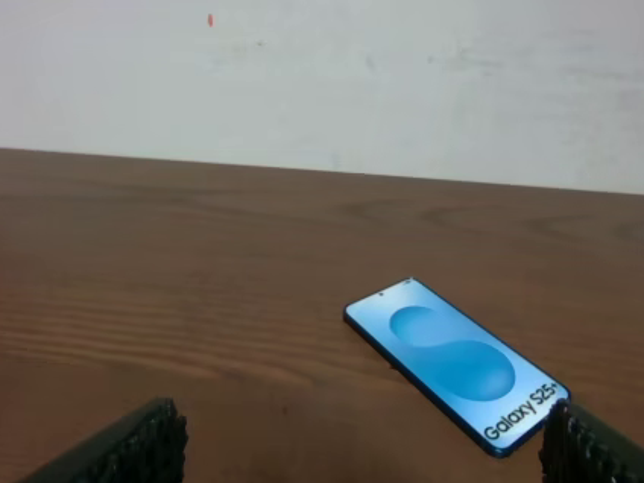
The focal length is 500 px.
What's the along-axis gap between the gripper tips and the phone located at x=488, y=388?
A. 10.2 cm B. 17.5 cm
B

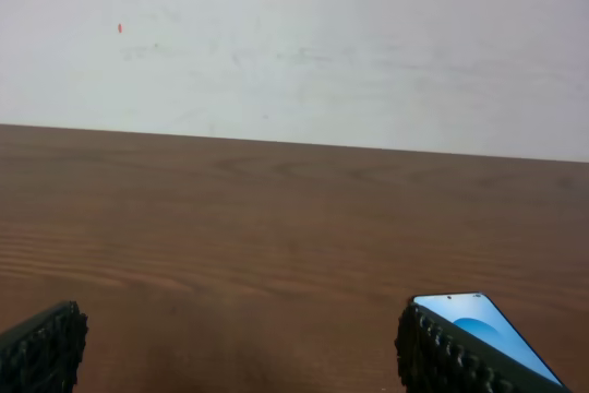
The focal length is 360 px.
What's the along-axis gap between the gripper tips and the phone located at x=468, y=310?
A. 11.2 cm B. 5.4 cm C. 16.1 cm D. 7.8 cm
C

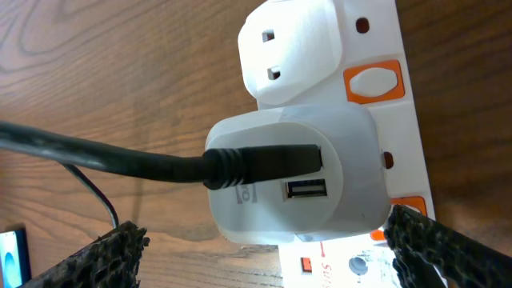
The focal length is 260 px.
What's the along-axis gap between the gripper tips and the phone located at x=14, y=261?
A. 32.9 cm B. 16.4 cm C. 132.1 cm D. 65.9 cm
B

